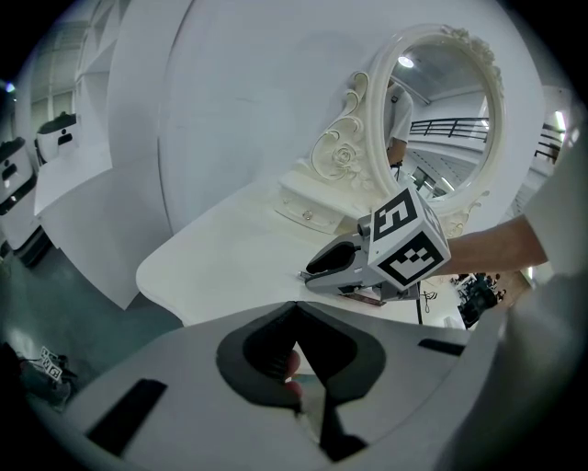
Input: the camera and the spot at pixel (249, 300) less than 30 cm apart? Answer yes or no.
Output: Yes
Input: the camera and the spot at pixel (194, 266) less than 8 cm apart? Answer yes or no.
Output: No
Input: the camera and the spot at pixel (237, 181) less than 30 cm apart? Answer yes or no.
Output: No
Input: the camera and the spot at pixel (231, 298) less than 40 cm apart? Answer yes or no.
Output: Yes
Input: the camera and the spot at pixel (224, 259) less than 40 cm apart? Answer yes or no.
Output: Yes
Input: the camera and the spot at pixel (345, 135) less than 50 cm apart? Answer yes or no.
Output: Yes
